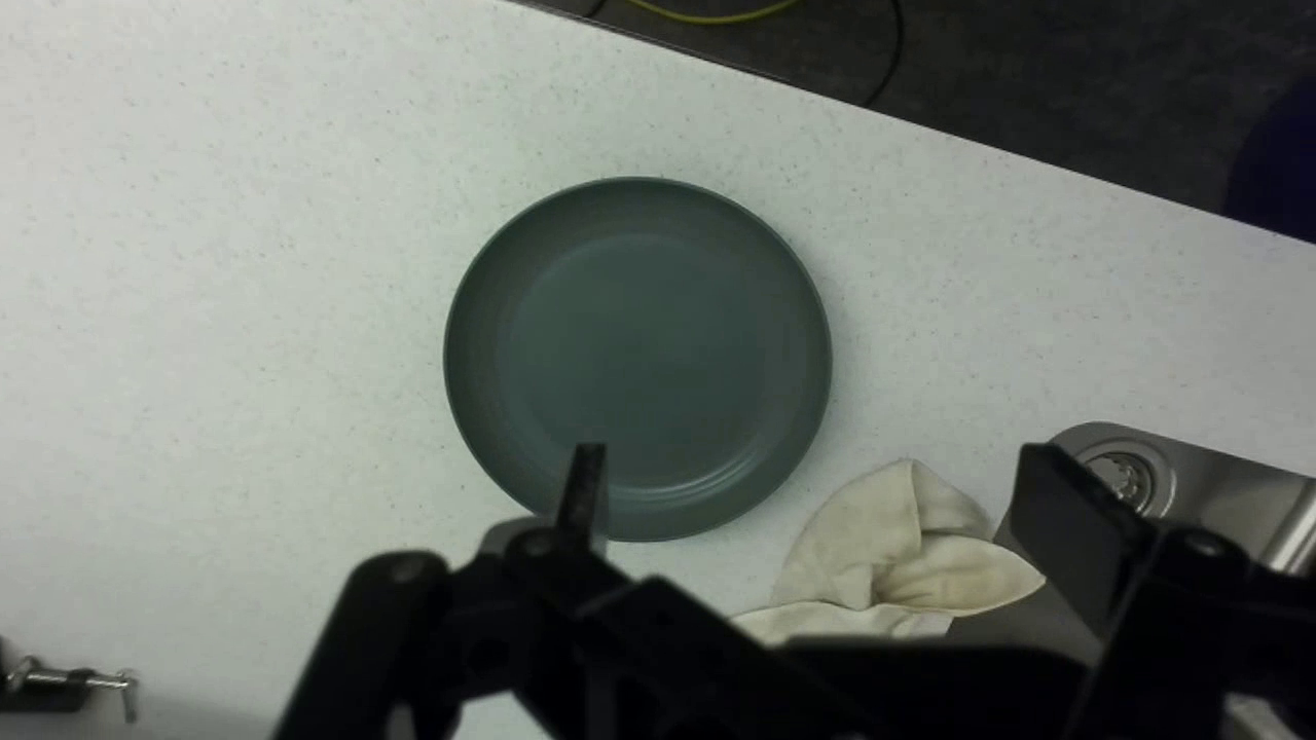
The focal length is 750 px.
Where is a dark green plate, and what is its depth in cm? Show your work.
Pixel: (637, 342)
Edge pixels: (456, 293), (819, 420)
Size in pixels = sqrt((819 - 456)^2 + (420 - 293)^2) = 385 px
True size: about 25.1 cm
Distance from the camera = focal length * true size / size in pixels = 750 * 25.1 / 385 = 48.9 cm
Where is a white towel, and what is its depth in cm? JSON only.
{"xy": [898, 568], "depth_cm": 55.2}
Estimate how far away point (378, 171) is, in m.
0.482
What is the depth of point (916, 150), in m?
0.473
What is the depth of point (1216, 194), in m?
1.362
